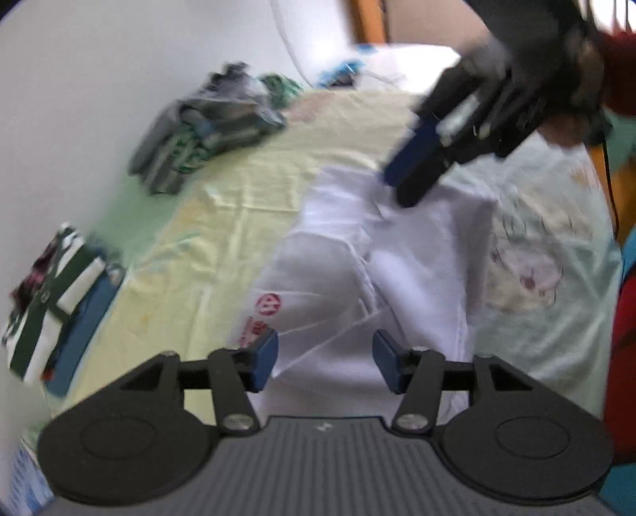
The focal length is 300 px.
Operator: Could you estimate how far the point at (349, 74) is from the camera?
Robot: Its depth is about 34.4 in.
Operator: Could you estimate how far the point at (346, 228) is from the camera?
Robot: Its depth is about 10.5 in.
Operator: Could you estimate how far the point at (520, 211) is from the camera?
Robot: Its depth is about 10.6 in.
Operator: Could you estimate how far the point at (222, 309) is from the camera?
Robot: Its depth is about 11.6 in.
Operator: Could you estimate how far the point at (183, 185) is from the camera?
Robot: Its depth is about 17.9 in.
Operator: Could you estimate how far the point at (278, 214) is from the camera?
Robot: Its depth is about 13.8 in.
